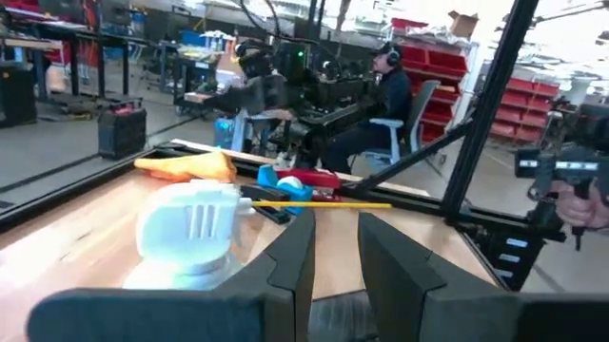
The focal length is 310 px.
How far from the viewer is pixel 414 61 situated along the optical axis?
11.636ft

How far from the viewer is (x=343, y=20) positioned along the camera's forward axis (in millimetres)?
4036

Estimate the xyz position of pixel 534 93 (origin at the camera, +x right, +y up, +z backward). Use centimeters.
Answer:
(325.0, 114.2, -435.5)

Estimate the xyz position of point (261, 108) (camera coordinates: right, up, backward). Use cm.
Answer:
(-7.9, 11.2, -53.4)

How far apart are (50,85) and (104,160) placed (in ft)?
6.686

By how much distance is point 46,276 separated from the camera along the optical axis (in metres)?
0.360

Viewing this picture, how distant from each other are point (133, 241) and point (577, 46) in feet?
18.632

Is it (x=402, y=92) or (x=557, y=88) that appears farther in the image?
(x=557, y=88)

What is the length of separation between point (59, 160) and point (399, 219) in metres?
2.989

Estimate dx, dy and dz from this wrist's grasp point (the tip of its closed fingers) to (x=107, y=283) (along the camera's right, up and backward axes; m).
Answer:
(-0.250, -0.114, -0.257)

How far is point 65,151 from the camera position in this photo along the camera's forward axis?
2.765 metres

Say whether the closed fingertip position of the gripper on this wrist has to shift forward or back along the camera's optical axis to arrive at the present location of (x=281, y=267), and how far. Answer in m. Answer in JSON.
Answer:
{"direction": "back", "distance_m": 0.044}

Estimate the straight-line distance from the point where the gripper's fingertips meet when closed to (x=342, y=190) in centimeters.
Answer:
63.7

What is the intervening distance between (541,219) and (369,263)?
0.837 meters

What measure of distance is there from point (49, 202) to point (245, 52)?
1.357 ft

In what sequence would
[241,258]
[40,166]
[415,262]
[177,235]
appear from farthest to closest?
[40,166]
[241,258]
[177,235]
[415,262]

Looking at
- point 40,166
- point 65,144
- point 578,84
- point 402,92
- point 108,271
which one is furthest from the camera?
point 578,84

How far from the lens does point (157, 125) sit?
12.071 ft

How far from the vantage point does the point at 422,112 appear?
2091 mm

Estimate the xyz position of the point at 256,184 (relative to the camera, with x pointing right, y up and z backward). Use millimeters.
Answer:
(-102, -23, -630)

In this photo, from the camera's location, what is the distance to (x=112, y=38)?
4.154m

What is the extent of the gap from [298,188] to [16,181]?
2538mm

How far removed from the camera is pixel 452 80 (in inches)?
137.68

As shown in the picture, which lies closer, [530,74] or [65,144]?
[65,144]

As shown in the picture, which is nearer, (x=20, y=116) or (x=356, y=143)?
(x=356, y=143)

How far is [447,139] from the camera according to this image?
2.233ft

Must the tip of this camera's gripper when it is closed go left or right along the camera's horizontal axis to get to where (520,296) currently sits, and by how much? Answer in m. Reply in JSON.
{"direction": "right", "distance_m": 0.018}
